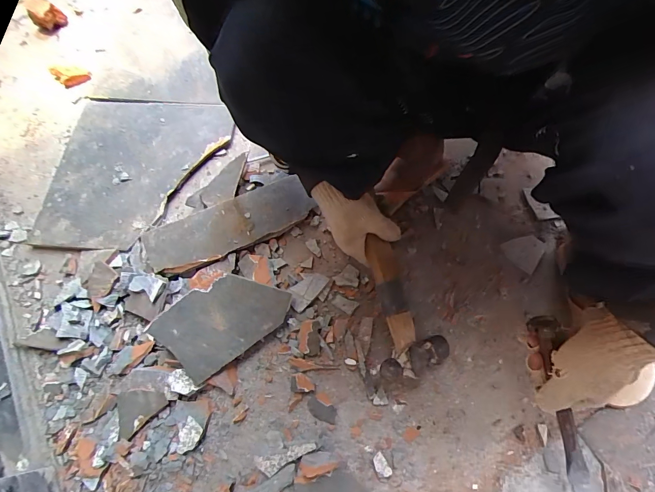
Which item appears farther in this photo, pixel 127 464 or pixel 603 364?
pixel 127 464

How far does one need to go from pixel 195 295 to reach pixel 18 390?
0.239m

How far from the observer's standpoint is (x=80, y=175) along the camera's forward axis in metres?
0.599

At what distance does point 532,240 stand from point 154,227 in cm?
58.5

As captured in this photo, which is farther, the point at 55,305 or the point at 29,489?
the point at 55,305

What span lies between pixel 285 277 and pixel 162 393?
0.224 metres

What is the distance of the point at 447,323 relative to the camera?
514 mm

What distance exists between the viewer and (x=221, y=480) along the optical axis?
44.3cm

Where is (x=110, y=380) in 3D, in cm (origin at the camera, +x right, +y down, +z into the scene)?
(-29.4, 18.3, 48.4)

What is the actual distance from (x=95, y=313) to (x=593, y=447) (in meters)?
0.683

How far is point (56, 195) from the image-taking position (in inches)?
22.84

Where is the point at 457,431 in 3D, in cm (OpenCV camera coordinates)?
(16.8, 24.1, 46.3)

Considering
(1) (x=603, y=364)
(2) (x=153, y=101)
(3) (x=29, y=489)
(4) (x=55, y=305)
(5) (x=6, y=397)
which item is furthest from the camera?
(2) (x=153, y=101)

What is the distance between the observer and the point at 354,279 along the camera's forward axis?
54.4 cm

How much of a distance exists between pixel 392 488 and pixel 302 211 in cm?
39.6

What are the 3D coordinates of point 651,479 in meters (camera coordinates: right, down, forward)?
(0.379, 0.273, 0.418)

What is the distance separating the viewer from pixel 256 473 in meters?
0.444

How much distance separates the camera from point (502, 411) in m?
0.467

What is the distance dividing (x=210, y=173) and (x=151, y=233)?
14.9 cm

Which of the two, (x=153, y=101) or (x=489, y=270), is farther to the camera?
(x=153, y=101)

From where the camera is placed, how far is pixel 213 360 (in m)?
0.473

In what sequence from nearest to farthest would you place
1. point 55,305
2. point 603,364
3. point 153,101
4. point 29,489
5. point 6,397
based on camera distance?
1. point 603,364
2. point 29,489
3. point 6,397
4. point 55,305
5. point 153,101

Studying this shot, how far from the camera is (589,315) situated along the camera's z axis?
0.340 meters
